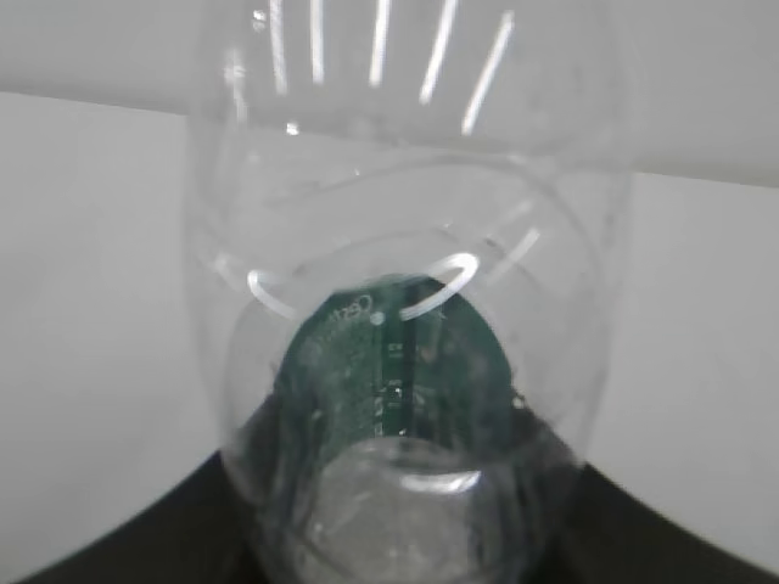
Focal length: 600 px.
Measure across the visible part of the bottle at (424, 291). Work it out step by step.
Actual size ≈ 18.7 cm
Opposite edges: (188, 291), (617, 291)
Size in pixels = 617 - 188 = 429 px
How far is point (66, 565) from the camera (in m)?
0.062
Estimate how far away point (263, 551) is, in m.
0.078
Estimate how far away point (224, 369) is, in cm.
22.4
